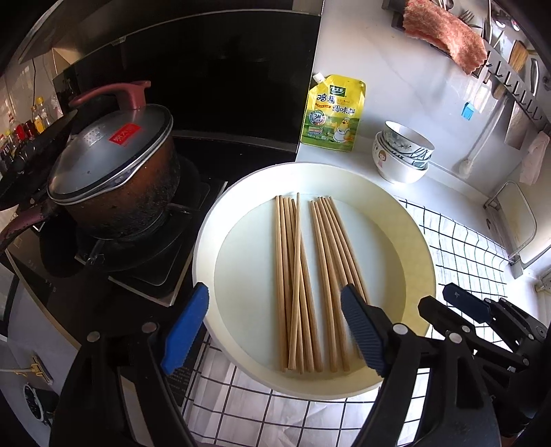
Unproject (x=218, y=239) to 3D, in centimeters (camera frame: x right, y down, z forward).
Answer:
(-7.0, 1.0, 25.5)

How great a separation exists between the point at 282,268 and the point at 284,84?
0.324 meters

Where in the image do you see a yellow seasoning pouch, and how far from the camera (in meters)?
(332,113), 0.404 meters

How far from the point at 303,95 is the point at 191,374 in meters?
0.472

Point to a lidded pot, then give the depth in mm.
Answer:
[110, 172], 149 mm

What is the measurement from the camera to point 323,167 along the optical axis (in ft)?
0.955

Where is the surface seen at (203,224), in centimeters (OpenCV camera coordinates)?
(-7.7, -0.7, 21.5)

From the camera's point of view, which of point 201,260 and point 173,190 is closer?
point 201,260

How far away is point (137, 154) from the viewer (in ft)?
0.541

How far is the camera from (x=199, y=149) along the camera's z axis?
418 millimetres

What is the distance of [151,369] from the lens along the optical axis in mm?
49

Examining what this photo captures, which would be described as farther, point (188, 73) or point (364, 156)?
point (364, 156)

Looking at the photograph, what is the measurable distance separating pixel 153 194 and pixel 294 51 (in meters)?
0.322

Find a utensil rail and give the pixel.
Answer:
(510,69)

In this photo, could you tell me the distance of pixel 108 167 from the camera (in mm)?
149

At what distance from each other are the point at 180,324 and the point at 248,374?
0.104 m

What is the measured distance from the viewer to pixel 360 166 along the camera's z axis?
43.6cm

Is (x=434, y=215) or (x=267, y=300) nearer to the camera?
(x=267, y=300)

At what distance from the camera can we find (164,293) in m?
0.246

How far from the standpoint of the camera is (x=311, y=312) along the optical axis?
0.227 m

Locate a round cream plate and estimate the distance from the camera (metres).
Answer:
(417, 241), 0.247 metres
